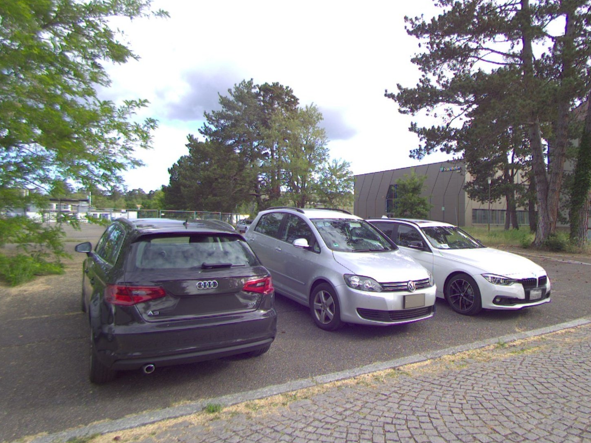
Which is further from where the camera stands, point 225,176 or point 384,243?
point 225,176

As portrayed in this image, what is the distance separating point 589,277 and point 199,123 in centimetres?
4884

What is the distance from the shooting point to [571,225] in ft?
58.8

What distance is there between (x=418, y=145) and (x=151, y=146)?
61.4 ft

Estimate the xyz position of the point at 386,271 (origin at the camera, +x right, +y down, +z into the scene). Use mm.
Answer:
(1197, 625, 5232)

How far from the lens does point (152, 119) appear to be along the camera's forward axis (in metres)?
11.1

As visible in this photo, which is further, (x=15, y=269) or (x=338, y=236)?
(x=15, y=269)

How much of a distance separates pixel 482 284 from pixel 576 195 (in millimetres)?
15508

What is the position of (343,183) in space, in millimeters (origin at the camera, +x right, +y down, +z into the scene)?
(5691, -4270, 46874)

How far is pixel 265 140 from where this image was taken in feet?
165

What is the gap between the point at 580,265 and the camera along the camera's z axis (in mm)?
12031

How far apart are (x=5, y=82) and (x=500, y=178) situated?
44.7 m

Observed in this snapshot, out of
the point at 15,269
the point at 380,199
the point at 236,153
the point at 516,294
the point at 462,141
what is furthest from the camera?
the point at 380,199

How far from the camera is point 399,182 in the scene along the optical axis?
4910cm

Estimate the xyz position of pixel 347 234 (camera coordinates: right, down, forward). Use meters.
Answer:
(0.98, 0.23, 7.54)

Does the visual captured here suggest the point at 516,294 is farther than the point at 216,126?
No

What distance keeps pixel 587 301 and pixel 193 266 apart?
24.6ft

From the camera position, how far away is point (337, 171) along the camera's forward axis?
151 ft

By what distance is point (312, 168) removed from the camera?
4588 cm

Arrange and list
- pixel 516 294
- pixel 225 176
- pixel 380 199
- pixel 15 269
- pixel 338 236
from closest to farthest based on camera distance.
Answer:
pixel 516 294, pixel 338 236, pixel 15 269, pixel 225 176, pixel 380 199

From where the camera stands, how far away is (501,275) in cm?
615

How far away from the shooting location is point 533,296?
20.5ft

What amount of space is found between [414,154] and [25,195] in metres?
17.0
